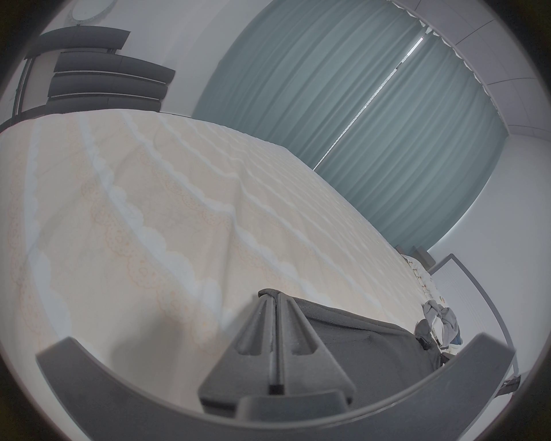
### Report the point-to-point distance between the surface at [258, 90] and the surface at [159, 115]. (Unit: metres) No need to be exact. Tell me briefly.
The distance of the surface at [258, 90] from the surface at [159, 115] is about 1.5 m.

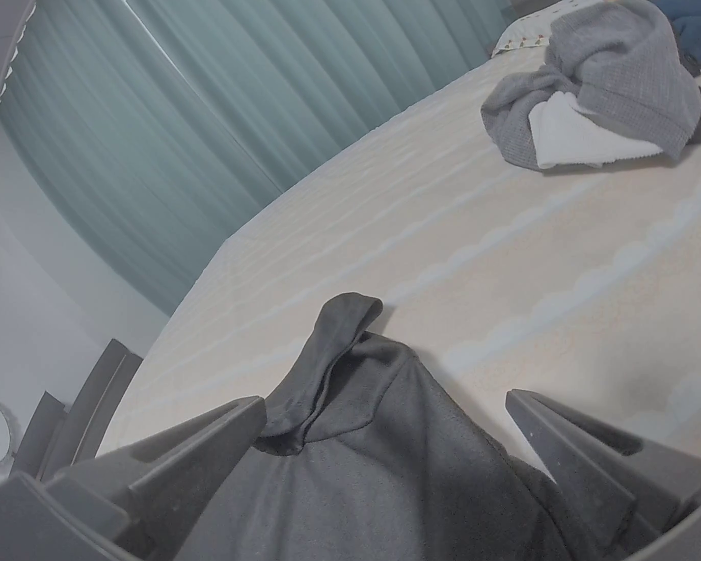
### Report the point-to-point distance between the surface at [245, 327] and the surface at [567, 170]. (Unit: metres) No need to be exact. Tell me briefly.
The distance of the surface at [245, 327] from the surface at [567, 170] is about 0.4 m.

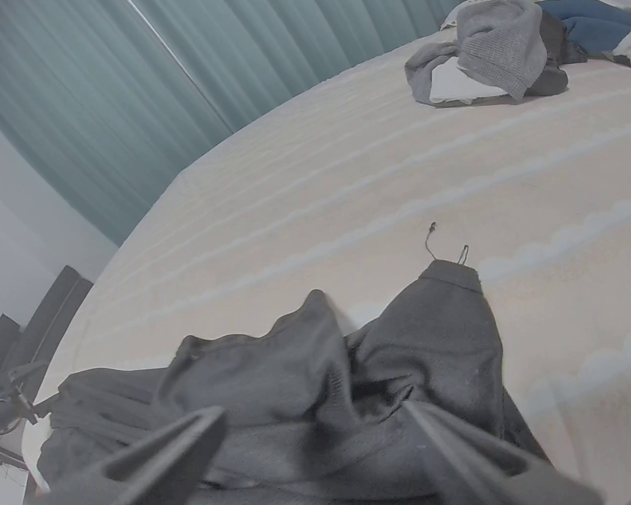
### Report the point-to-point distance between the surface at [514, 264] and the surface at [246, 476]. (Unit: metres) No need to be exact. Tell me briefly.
The distance of the surface at [514, 264] from the surface at [246, 476] is about 0.2 m.

